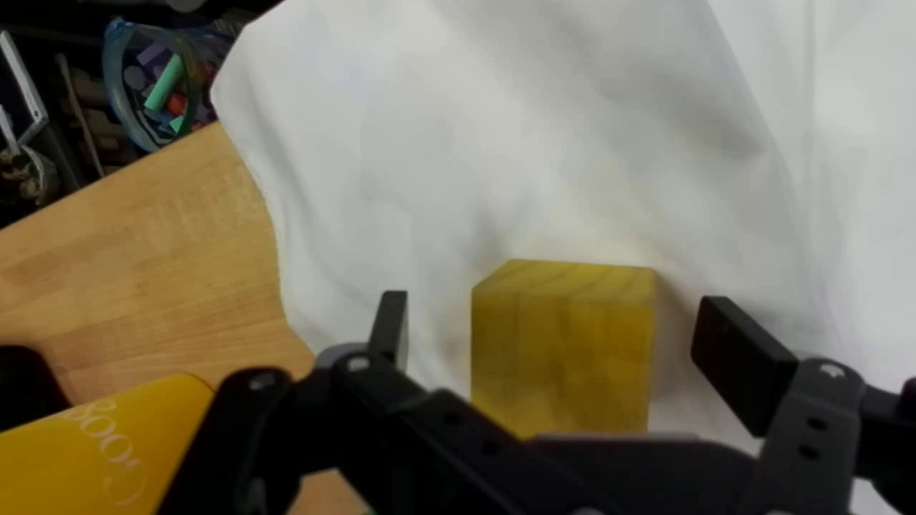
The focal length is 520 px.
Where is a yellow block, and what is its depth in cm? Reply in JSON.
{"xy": [561, 313], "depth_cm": 14.4}
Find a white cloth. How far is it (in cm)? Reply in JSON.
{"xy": [666, 134], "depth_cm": 16.8}
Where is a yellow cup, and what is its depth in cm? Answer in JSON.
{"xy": [90, 460], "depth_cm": 22.3}
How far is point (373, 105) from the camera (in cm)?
20.3
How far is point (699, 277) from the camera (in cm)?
17.2
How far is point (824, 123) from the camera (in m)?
0.153
